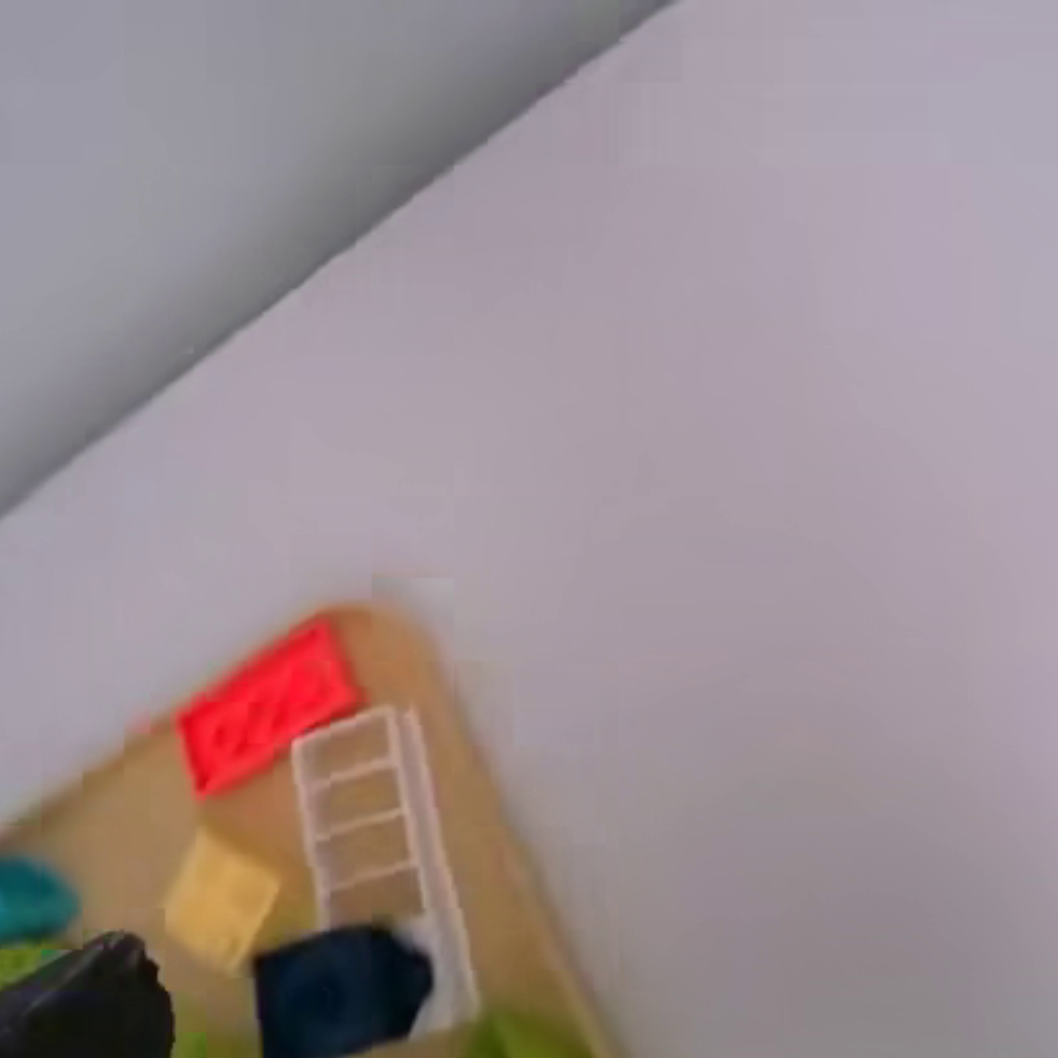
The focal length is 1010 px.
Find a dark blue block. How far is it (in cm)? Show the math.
Position in the image: (341, 992)
Edge pixels: (260, 1012), (430, 970)
Span in pixels = √((430 − 260)² + (1012 − 970)²) = 175 px
True span ≈ 4.7 cm
Distance = focal length × true span ÷ span in pixels = 1010 × 4.7 ÷ 175 = 27.1 cm
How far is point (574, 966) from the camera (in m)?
0.293
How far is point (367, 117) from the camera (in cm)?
36.3
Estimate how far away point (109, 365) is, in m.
0.403
